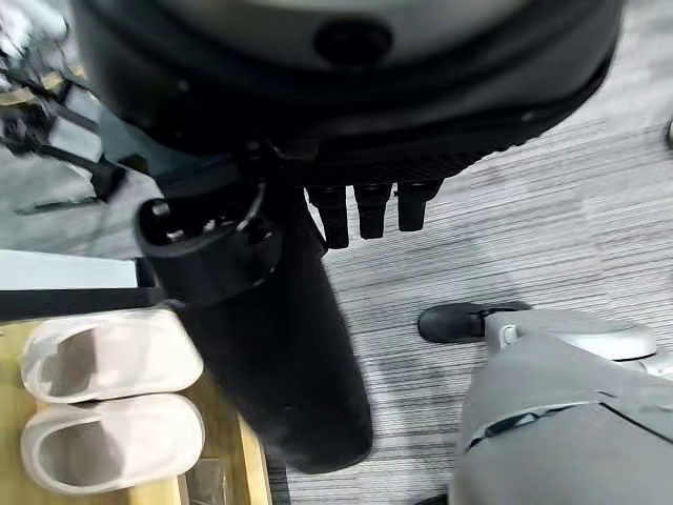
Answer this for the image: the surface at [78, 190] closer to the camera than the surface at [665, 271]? No
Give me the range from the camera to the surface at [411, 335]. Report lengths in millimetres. Around 584 mm
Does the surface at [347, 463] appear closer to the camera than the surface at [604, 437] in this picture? Yes
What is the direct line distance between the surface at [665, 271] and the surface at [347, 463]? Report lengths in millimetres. Around 652 mm
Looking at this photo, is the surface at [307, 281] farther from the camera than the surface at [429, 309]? No
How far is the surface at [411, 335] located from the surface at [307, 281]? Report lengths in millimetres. Around 559 mm
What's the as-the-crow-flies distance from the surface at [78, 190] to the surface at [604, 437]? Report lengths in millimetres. Around 1096 mm
